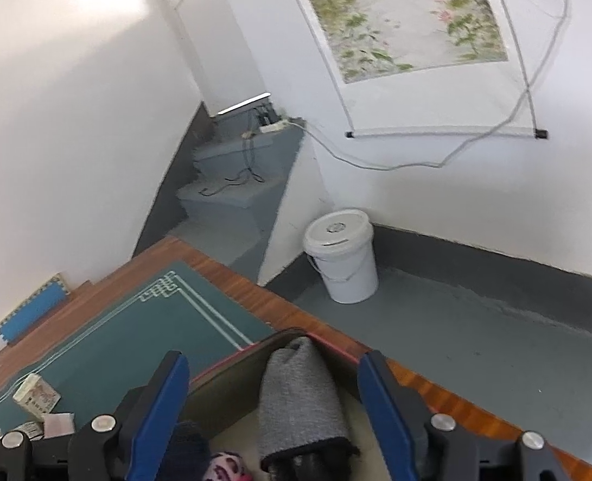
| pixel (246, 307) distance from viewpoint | 0.4m |
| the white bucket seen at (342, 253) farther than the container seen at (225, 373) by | 1.1m |
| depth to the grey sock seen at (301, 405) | 0.2m |
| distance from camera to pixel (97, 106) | 1.6m |
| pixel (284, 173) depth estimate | 1.5m |
